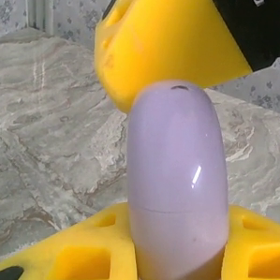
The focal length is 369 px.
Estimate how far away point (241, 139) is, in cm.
57.2
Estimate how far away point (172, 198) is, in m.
0.065
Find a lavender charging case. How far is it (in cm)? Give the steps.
Position in the image: (177, 177)
Edge pixels: (129, 191), (228, 187)
Size in the image = √((228 - 129)² + (191 - 187)²) = 99 px
Real size ≈ 1.9 cm
Distance from the camera = focal length × real size / size in the image = 369 × 1.9 / 99 = 7.1 cm
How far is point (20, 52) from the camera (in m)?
0.693
